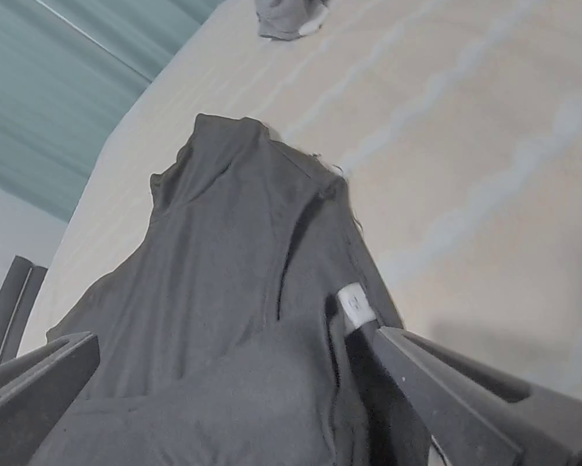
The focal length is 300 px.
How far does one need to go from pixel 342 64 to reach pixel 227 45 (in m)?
0.42

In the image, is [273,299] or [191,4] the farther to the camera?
[191,4]

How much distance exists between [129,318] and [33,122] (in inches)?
84.97

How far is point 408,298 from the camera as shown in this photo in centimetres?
13.9

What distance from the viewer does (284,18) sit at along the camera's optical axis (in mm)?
294

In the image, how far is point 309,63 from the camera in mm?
278

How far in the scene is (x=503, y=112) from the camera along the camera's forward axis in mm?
136

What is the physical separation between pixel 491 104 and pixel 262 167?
0.16m

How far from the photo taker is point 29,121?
4.842 ft

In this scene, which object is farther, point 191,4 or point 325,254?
point 191,4

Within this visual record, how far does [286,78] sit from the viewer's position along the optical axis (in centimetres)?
29.7

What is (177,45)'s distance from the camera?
1.34 metres

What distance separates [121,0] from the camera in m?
1.07

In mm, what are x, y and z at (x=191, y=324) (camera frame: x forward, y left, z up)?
(214, 72, -70)

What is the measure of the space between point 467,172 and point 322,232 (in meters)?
0.08

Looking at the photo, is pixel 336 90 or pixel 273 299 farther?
pixel 336 90

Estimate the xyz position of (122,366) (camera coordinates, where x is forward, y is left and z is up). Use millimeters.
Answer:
(252, 155, -134)

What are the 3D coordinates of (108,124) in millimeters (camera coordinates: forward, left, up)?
(1651, 1186, 701)

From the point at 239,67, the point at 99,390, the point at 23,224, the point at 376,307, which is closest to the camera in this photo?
the point at 376,307

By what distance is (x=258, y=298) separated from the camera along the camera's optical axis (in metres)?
0.18

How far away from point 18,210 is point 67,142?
793 mm

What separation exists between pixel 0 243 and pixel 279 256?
259.7 centimetres

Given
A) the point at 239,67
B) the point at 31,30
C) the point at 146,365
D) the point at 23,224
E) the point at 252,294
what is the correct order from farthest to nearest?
the point at 23,224
the point at 31,30
the point at 239,67
the point at 146,365
the point at 252,294
